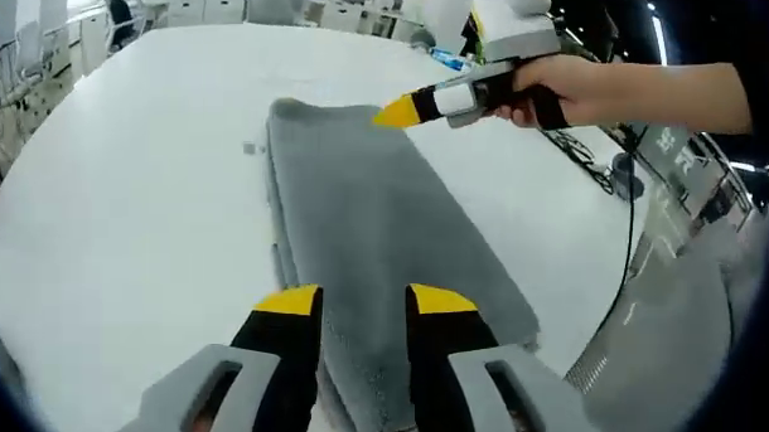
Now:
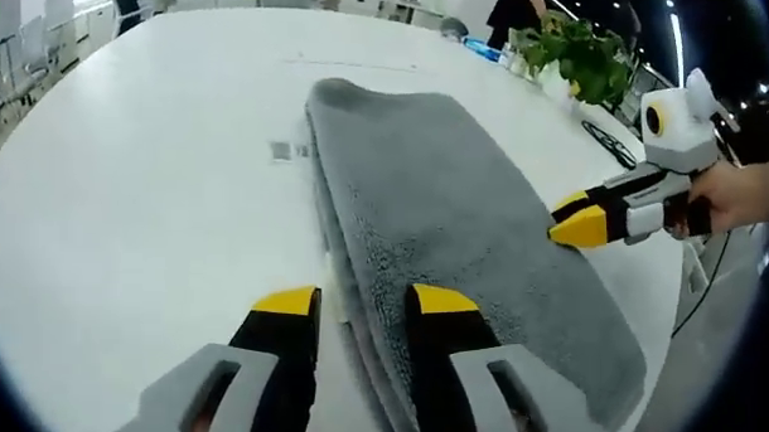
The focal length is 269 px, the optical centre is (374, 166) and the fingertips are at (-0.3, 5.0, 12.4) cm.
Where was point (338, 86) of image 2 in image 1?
[291, 104]
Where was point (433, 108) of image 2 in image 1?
[366, 119]
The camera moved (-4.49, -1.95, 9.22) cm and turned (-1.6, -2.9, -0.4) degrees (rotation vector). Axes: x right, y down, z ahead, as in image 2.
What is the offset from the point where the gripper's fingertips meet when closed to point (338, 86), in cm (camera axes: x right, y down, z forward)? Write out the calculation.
In image 1: (291, 104)
Lens distortion: too large to triangulate
Depth ≈ 22.1 cm
Right of the camera ≈ -3.1 cm
Down from the camera ≈ -6.9 cm
From the fingertips = (right, down, depth) − fingertips = (-3.1, -6.9, 22.1) − (-0.3, 5.0, 12.4) = (-2.8, -11.9, 9.7) cm
Between the fingers? no
